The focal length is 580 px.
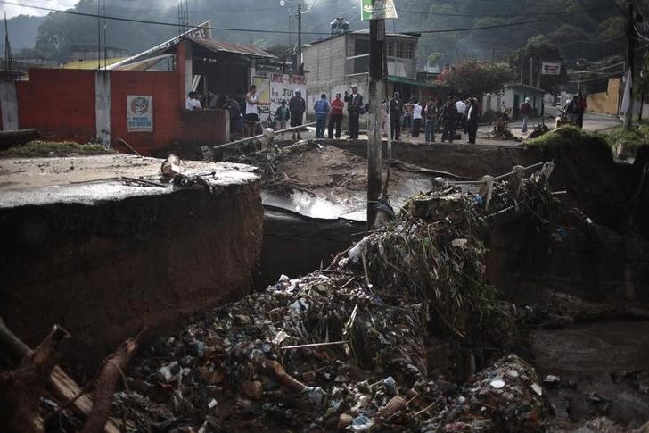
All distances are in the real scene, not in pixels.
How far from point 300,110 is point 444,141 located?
416 cm

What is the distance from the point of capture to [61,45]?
169ft

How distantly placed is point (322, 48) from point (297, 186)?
22.1m

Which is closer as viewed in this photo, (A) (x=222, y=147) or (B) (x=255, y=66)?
(A) (x=222, y=147)

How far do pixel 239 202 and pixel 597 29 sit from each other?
45.7m

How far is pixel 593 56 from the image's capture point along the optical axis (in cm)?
4216

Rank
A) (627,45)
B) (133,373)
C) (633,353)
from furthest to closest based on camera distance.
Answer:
(627,45) → (633,353) → (133,373)

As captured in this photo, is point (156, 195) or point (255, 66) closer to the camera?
point (156, 195)

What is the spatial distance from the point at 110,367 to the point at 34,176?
261 cm

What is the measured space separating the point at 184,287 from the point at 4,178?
1.58 meters

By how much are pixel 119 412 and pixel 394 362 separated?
7.25 ft

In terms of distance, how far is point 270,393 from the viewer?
386cm

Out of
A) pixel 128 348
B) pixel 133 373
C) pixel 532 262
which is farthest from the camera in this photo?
pixel 532 262

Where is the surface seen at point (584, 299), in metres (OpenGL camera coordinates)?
(5.12, -1.63, -11.38)

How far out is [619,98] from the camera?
32594mm

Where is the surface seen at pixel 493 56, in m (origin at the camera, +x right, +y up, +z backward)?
(11.84, 11.19, -40.44)

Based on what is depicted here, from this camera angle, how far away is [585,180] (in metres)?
14.3

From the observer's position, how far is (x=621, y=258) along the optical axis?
11.7 m

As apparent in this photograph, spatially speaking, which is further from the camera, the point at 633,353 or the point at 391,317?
the point at 633,353

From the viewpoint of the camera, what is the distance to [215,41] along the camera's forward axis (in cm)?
1944

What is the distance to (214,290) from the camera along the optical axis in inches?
187

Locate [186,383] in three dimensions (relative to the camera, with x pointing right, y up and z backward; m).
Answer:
(-0.89, -1.07, -3.71)

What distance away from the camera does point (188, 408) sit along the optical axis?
3523mm
